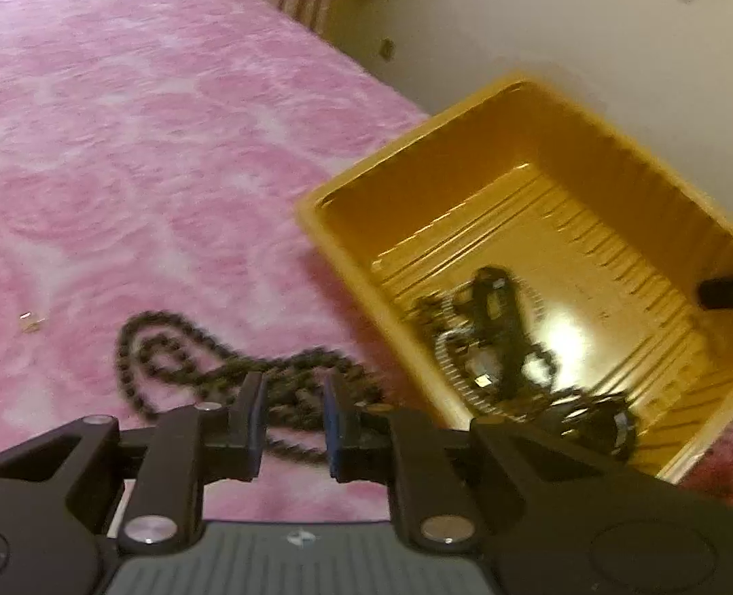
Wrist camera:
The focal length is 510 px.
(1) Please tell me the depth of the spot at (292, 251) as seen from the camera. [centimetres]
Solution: 34.7cm.
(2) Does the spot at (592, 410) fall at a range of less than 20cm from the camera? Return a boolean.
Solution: False
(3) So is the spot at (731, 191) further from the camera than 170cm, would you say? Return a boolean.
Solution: False
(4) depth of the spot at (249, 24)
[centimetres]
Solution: 80.9cm.
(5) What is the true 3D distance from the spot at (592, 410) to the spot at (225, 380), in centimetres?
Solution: 18.9cm.
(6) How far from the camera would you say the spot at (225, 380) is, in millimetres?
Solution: 239mm.
